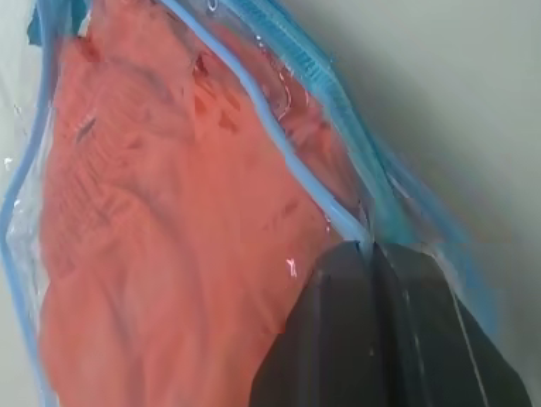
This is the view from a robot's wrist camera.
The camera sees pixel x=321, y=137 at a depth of 115 mm.
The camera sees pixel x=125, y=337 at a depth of 146 mm.
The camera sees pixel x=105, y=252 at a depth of 158 mm.
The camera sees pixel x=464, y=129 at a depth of 116 mm.
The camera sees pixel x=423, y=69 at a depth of 125 mm.
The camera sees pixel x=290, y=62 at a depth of 127 mm.
